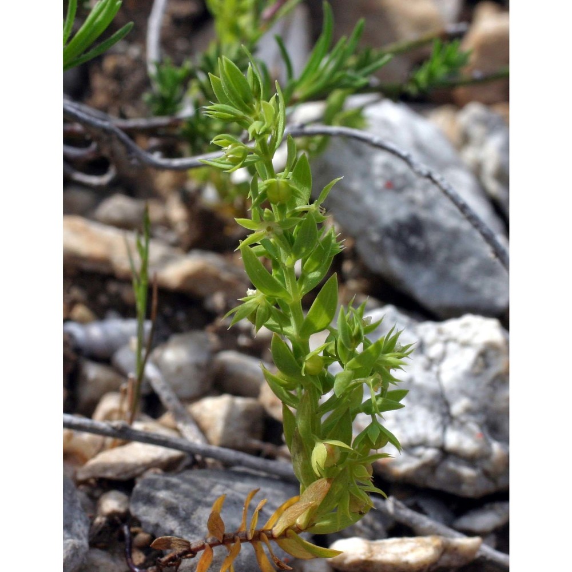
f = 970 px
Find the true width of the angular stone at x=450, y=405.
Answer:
0.020 meters
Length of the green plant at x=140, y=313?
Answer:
0.024 meters
